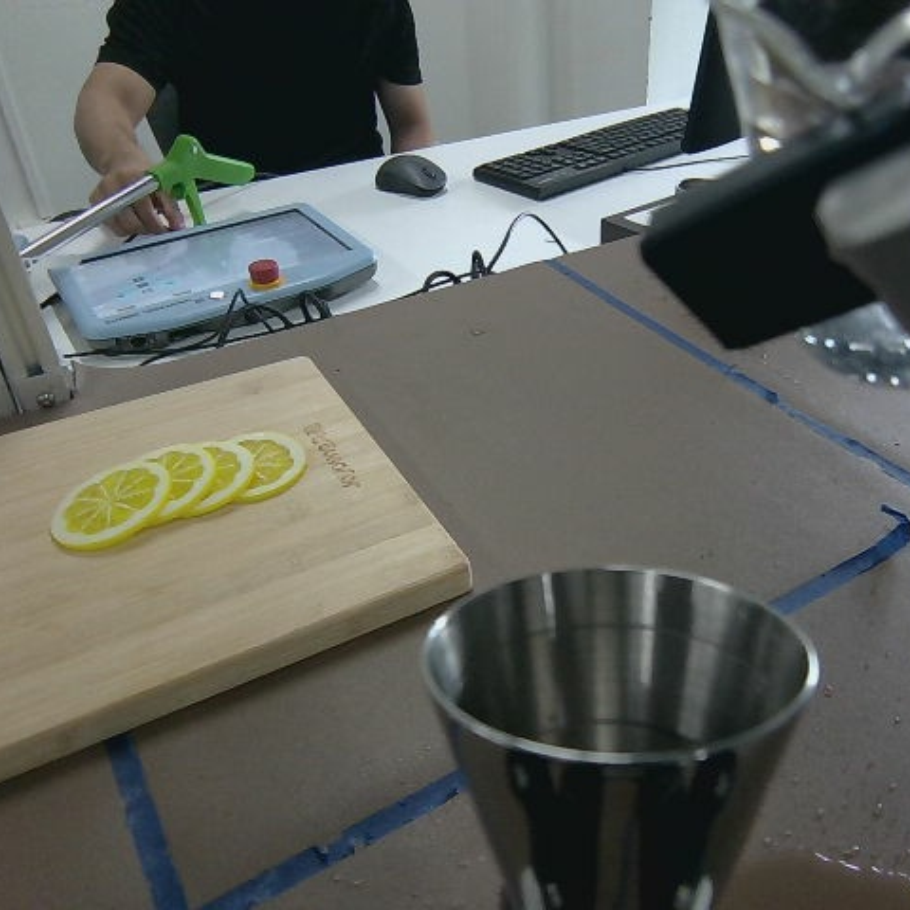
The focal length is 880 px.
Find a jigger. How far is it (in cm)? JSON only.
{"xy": [620, 717], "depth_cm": 14.9}
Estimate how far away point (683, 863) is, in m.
0.109
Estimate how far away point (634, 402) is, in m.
0.549
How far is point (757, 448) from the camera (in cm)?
50.5
